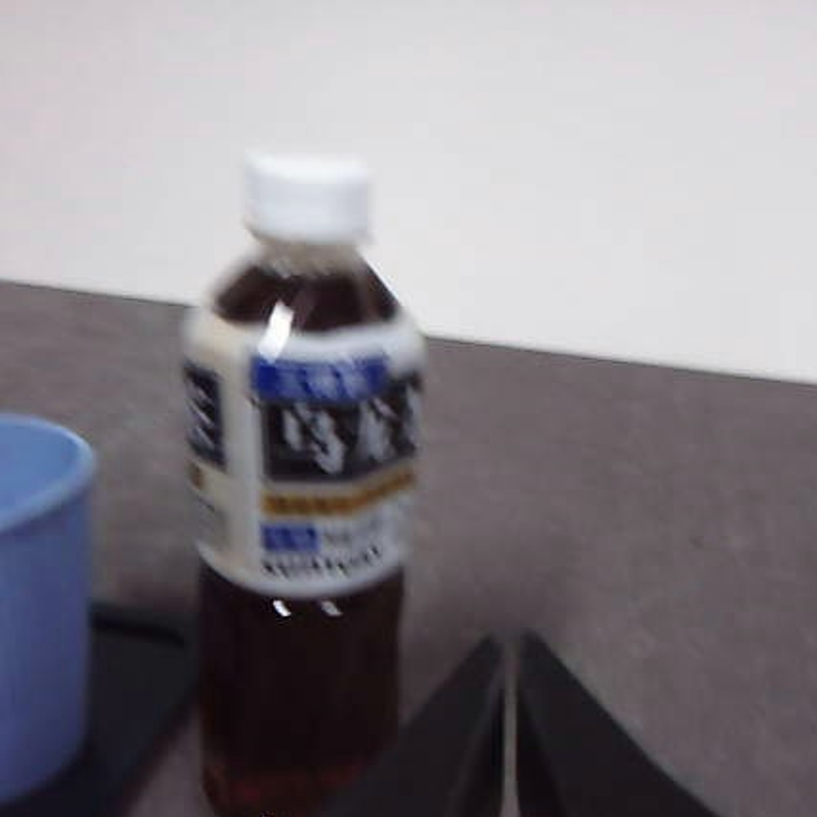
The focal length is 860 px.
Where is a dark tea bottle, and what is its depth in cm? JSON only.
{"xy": [303, 498], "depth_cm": 21.6}
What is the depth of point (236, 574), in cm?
22.9
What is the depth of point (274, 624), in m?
0.233
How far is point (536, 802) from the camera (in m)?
0.100
